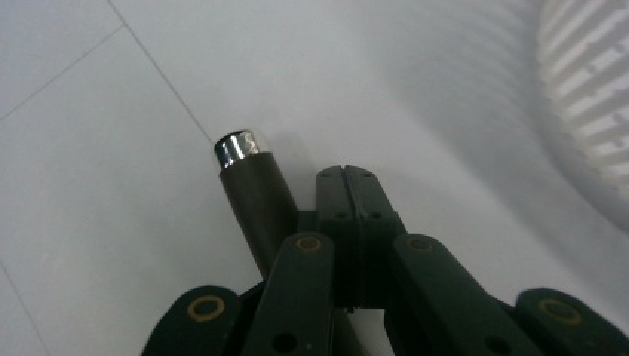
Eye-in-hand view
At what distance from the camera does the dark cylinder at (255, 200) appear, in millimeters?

I'd say 92 mm.

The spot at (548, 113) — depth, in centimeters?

It's about 11 cm away.

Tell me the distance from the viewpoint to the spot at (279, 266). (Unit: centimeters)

6 cm, roughly.

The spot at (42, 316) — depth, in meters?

Depth: 0.12 m.

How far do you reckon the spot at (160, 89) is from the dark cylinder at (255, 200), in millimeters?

Somewhere around 71 mm.

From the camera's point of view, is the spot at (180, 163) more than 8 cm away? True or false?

True

